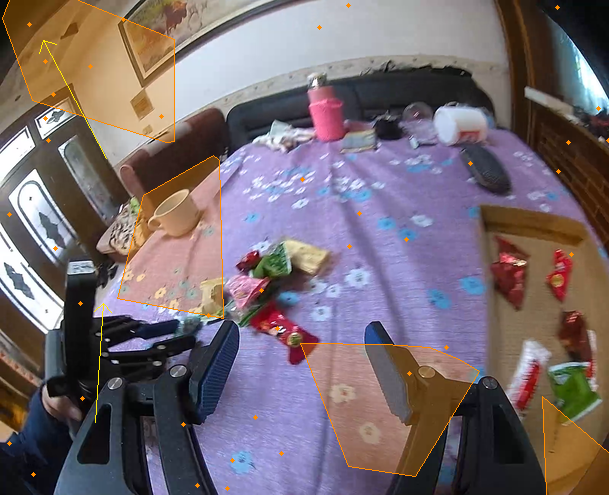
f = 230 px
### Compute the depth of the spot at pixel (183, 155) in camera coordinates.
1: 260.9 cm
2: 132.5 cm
2

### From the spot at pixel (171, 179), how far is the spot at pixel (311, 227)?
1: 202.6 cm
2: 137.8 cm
2

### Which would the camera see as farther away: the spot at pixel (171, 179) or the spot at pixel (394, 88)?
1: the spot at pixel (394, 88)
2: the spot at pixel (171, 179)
2

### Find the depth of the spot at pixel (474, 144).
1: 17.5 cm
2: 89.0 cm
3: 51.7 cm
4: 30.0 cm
4

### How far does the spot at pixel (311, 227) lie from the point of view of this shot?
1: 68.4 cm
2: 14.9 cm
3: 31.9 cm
3

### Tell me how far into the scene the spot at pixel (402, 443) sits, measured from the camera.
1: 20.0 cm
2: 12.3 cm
2

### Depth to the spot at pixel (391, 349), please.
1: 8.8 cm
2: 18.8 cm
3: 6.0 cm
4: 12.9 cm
1

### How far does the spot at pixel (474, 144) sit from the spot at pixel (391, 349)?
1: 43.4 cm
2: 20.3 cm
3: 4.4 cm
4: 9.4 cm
1

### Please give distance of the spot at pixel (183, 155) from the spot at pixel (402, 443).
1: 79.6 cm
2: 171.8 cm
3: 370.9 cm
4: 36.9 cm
2

